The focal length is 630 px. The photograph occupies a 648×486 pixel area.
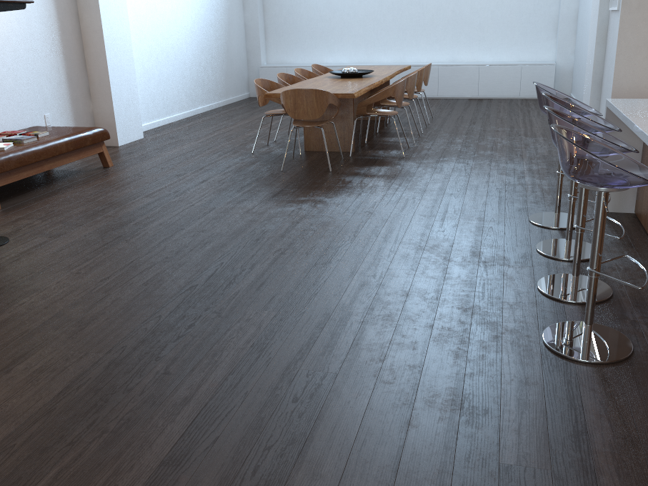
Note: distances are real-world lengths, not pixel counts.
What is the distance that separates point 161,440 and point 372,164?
15.5 ft

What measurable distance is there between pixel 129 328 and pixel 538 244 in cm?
263

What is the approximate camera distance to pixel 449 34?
11771mm

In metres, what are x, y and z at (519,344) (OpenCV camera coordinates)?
(0.92, 0.48, 2.97)

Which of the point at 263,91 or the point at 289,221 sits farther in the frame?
the point at 263,91

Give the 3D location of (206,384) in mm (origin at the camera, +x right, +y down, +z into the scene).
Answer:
(-506, 609, 2747)

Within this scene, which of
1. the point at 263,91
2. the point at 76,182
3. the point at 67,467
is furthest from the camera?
the point at 263,91

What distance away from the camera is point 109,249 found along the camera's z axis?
4441 millimetres

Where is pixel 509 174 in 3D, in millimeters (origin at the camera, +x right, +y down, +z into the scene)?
(1797, -660, 6077)

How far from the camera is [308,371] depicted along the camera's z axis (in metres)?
2.82

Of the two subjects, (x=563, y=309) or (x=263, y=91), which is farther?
(x=263, y=91)

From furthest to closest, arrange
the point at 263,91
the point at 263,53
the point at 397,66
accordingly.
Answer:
the point at 263,53 > the point at 397,66 > the point at 263,91

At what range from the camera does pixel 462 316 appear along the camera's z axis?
3262mm

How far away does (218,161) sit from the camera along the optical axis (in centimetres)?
709

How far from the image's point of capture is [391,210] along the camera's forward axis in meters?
5.09

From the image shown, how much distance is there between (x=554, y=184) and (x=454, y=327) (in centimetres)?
307

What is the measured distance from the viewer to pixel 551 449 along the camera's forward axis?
226cm

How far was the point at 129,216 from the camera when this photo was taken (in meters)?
5.18

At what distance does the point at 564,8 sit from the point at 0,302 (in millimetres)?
10362

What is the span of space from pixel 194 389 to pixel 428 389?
986 millimetres

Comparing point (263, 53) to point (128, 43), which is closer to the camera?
point (128, 43)

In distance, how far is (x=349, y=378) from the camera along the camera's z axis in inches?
108

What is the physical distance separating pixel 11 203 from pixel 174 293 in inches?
112
